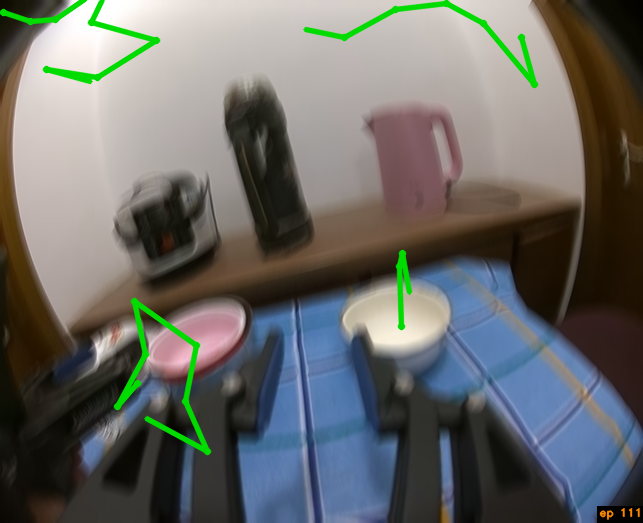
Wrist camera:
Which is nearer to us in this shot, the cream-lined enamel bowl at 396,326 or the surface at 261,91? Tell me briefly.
the cream-lined enamel bowl at 396,326
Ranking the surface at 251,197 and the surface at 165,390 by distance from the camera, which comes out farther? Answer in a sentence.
The surface at 251,197 sits farther back.
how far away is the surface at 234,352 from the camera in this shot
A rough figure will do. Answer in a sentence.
I'd estimate 8 inches.
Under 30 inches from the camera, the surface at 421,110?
Yes
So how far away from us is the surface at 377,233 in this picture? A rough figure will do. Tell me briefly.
About 17 inches from the camera.
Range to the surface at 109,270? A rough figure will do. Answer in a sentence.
It's about 23 inches away.
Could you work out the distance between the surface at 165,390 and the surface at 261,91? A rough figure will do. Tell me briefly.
Roughly 19 inches in a straight line.
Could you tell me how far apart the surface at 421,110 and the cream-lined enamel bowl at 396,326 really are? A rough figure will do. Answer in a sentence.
They're about 17 inches apart.
